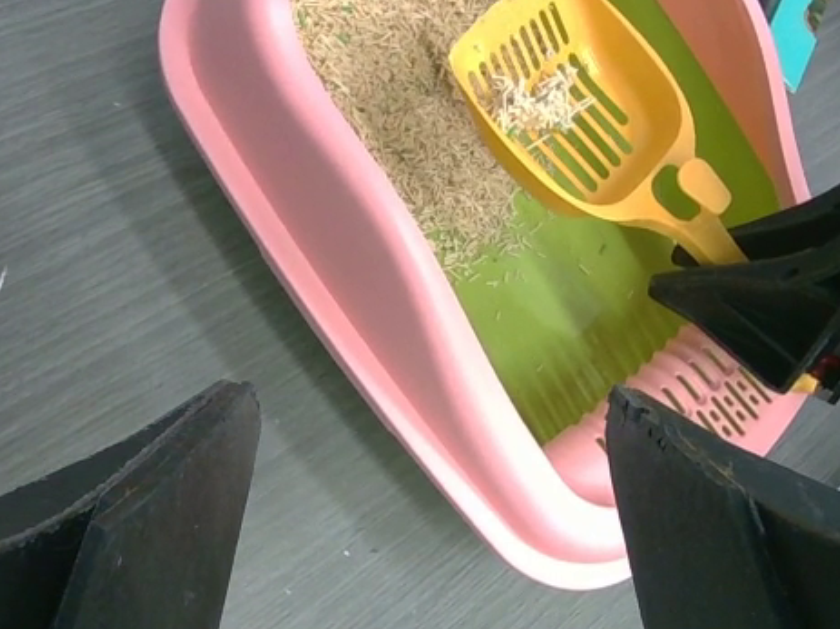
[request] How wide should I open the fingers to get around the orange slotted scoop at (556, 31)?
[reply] Approximately 13.6 centimeters.
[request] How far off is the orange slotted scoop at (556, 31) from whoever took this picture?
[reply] Depth: 33.4 centimeters.
